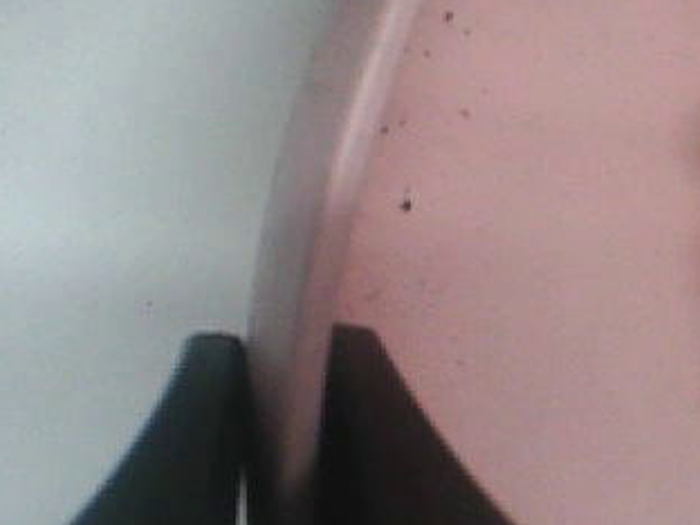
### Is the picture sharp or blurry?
The picture is soft and rather blurry, especially around the dark shapes at the bottom.

### What depth would a depth sensor at the camera report for the surface at [496, 416] (inches)? Answer in JSON.
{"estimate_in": 5}

### closer to camera: the surface at [158, 72] or the point at [570, 84]? Answer in JSON.
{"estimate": "point at [570, 84]"}

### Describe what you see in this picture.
Two dark gripper fingers are on either side of a pale curved edge, with a pink surface marked by dark specks on the right and a pale grey area on the left.

### how far away is the surface at [77, 492] from the camera in this shot
In inches, please. Answer in JSON.
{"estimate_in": 8}

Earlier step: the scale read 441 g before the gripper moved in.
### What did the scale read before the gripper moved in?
441 g

